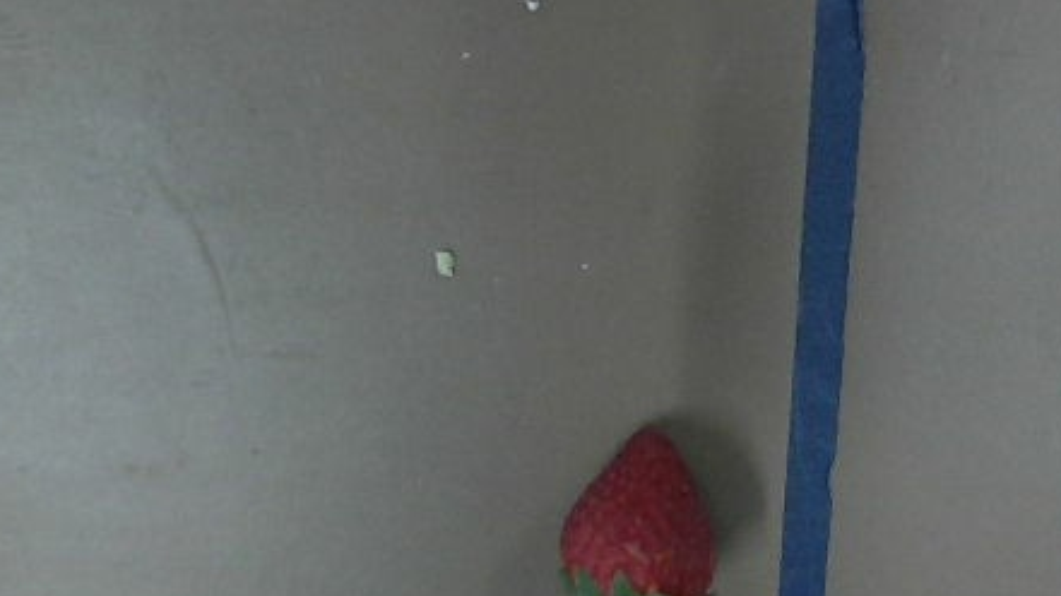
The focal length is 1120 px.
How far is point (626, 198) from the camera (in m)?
0.21
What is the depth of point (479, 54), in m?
0.21
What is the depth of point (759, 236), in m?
0.22
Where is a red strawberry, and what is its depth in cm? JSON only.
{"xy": [638, 546], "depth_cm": 20.4}
